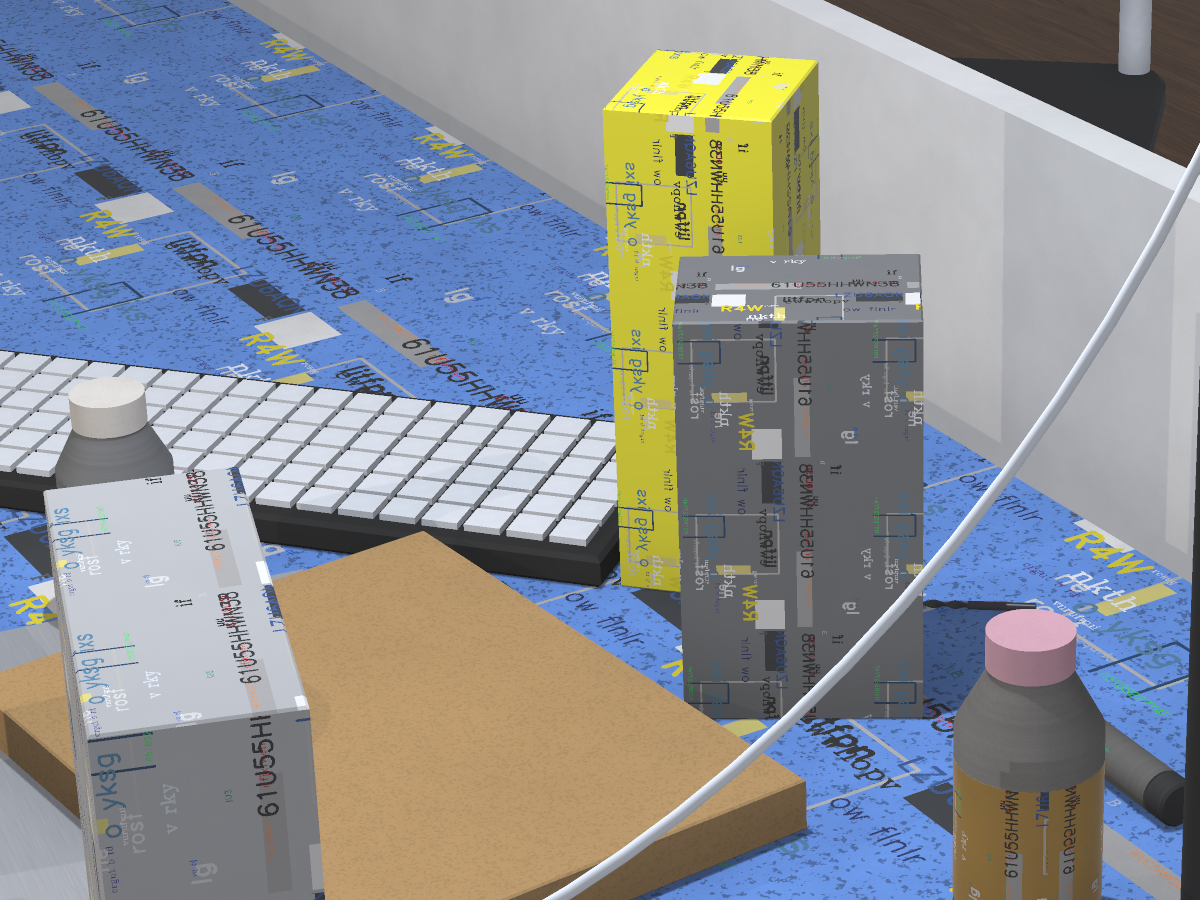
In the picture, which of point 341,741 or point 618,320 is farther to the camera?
point 618,320

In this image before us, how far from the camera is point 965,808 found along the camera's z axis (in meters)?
1.216

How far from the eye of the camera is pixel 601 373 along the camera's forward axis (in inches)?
66.42

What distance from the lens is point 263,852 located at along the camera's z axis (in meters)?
0.978

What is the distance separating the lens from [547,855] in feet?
4.143

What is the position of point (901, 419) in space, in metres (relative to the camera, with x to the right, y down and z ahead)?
(0.110, -0.011, 1.331)

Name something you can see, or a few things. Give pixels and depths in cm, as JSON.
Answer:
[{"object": "bottle", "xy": [1028, 769], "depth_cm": 119.5}]

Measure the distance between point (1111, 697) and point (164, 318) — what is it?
57.4 centimetres

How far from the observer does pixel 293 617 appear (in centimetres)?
143.0

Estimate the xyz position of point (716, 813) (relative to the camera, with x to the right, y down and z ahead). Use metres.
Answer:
(0.041, 0.128, 1.284)

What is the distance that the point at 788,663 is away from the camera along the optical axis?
1.377 meters

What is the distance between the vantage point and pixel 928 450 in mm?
1599

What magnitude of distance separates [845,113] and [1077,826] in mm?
548

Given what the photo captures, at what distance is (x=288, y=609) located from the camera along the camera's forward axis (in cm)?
143.7

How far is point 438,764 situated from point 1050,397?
393mm

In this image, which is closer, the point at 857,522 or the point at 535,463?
the point at 857,522

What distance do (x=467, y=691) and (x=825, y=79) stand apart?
1.438 ft

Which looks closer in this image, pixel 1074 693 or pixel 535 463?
pixel 1074 693
